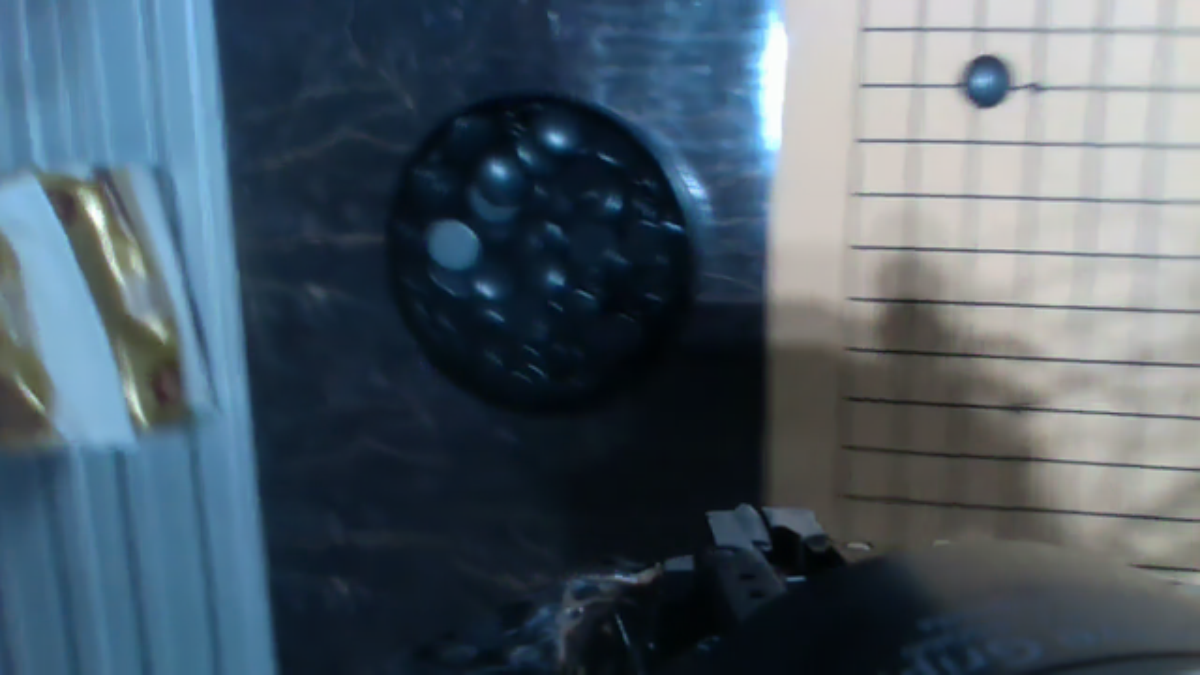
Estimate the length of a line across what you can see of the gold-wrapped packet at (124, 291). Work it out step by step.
Physical span ≈ 11.4 cm
Edges: (82, 180), (174, 420)
Apparent span = sqrt((174 - 82)^2 + (420 - 180)^2) = 257 px
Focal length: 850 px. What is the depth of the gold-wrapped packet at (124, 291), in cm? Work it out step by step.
Depth = focal length * physical span / apparent span = 850 * 11.4 / 257 = 37.7 cm
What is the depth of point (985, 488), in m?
0.379
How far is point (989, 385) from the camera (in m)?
0.372
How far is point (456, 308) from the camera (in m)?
0.356
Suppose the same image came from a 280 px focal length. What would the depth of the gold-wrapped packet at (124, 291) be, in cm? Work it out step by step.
Depth = focal length * physical span / apparent span = 280 * 11.4 / 257 = 12.4 cm
